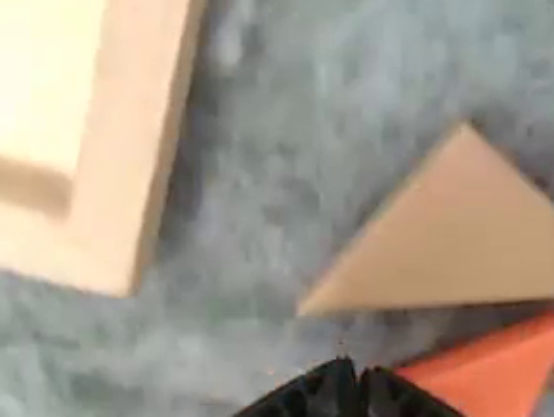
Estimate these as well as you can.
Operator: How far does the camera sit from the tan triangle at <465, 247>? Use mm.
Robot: 115 millimeters
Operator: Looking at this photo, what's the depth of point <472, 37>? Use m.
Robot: 0.114 meters
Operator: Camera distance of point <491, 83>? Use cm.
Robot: 11.6 centimeters
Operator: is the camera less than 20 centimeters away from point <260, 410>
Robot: yes
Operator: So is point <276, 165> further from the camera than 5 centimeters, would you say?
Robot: yes
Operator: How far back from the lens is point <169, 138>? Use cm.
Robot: 11.9 centimeters
